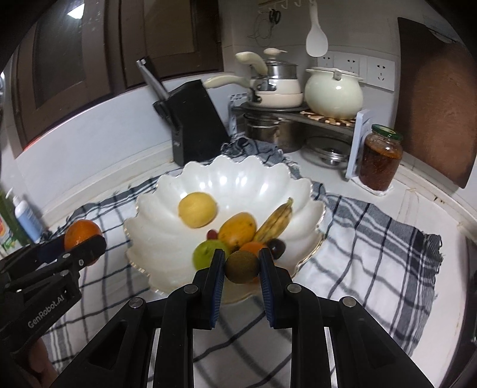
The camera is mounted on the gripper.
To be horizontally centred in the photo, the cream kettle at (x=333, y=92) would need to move left.
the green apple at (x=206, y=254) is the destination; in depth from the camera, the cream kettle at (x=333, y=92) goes closer
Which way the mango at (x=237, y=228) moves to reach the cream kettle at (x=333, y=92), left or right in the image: right.
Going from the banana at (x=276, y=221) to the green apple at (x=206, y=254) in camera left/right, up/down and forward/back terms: 4 in to the left, 1 in down and 2 in back.
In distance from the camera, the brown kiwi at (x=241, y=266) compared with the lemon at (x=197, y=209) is closer.
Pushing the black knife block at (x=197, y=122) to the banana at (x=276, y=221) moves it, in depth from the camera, closer
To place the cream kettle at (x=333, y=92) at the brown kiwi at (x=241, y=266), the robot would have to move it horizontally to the left in the image.
